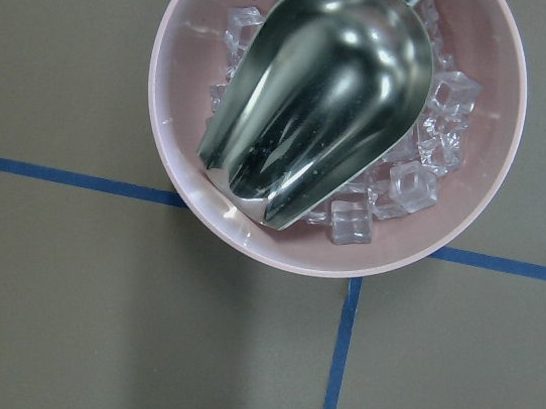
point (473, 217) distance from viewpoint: 25.0 cm
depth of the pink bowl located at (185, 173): 26.5 cm
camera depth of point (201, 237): 35.1 cm
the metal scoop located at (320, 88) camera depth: 25.9 cm
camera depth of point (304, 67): 25.6 cm
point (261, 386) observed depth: 35.2 cm
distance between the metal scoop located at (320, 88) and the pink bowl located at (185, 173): 9.0 cm
